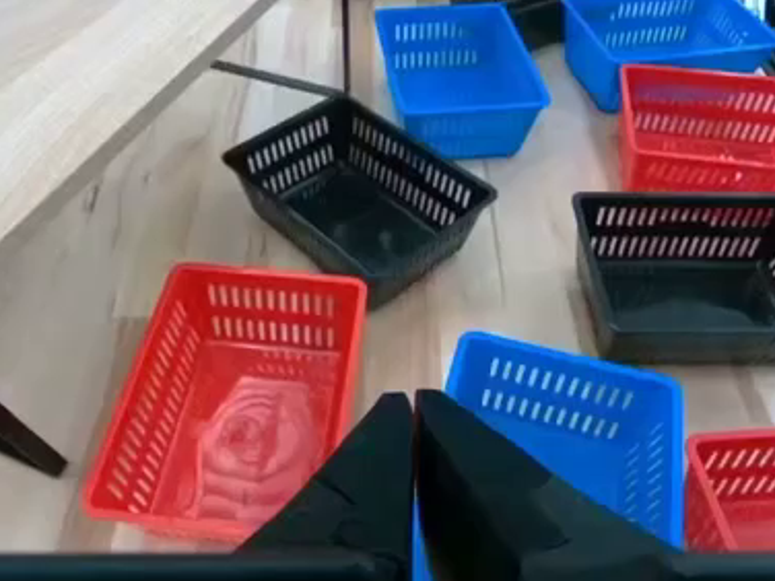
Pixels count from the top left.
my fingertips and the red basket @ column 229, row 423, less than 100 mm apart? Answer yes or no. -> No
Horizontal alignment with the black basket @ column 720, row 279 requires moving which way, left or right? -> right
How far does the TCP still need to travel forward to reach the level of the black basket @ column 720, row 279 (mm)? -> 350
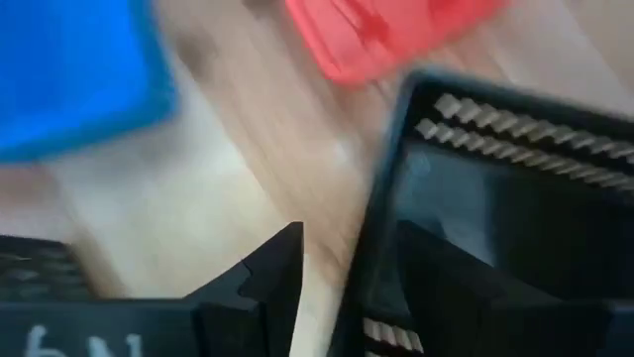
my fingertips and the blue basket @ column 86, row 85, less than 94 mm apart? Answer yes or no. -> No
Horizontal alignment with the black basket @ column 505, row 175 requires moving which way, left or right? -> right
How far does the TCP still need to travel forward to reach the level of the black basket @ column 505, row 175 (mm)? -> 39
